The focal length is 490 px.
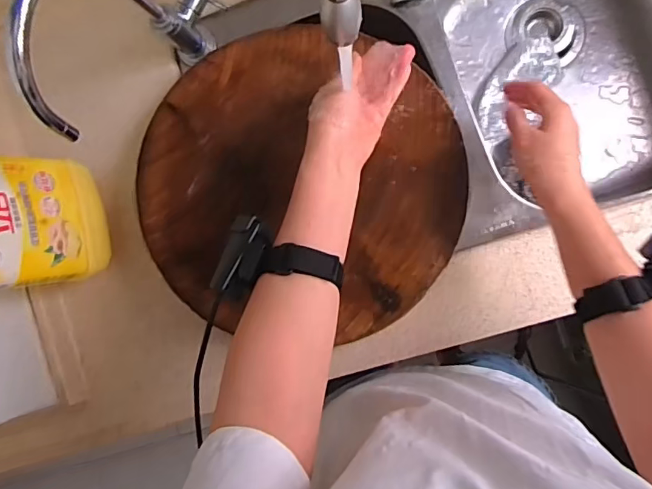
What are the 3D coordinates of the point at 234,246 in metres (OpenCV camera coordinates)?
(-0.079, 0.002, 0.423)

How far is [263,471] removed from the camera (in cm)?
30.4

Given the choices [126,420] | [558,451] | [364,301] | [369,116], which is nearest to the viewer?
[558,451]

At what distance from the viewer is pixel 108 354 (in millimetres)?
612

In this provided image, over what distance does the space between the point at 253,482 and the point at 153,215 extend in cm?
34.9

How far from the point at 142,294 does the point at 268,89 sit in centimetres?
29.0

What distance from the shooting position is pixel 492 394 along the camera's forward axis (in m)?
0.42

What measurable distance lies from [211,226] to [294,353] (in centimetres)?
23.9

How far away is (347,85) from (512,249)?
273mm

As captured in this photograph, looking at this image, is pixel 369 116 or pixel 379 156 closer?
pixel 369 116

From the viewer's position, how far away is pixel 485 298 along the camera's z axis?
560 mm

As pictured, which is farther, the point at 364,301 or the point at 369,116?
the point at 364,301

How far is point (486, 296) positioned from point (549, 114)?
218 millimetres

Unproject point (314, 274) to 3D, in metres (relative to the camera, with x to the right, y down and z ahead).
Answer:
(-0.009, 0.024, 0.392)

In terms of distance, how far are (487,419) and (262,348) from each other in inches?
7.17

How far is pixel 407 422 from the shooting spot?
363 mm

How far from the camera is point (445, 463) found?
28.2cm

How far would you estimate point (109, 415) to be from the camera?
612 mm

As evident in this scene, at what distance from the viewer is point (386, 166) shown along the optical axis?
540 mm

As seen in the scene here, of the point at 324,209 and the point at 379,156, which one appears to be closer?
the point at 324,209

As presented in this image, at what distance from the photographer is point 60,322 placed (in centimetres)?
60.3

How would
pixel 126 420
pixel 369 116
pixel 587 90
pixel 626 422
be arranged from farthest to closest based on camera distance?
1. pixel 587 90
2. pixel 126 420
3. pixel 369 116
4. pixel 626 422

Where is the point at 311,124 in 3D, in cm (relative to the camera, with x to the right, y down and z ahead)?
(-1.3, -11.0, 44.5)
